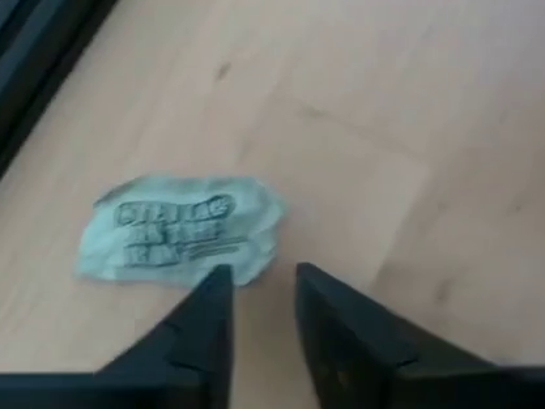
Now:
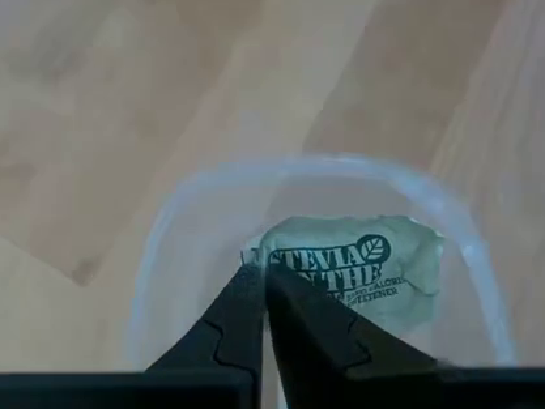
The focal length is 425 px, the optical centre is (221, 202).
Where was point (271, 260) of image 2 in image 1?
moved
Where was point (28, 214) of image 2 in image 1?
out of view
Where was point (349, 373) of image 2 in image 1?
on the gripper
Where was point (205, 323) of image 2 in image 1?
on the gripper
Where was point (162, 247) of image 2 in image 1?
out of view
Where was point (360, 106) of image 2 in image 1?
out of view
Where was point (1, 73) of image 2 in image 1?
out of view
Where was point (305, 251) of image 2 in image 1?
moved
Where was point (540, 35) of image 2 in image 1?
out of view
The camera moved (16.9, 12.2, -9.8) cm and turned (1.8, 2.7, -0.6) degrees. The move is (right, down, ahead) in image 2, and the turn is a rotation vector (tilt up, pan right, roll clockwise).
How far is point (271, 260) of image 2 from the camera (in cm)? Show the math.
Match in image 1: it moved, so can't triangulate
Depth ≈ 10.4 cm
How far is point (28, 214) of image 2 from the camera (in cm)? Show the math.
Match in image 1: out of view, so can't triangulate
Depth ≈ 17.0 cm
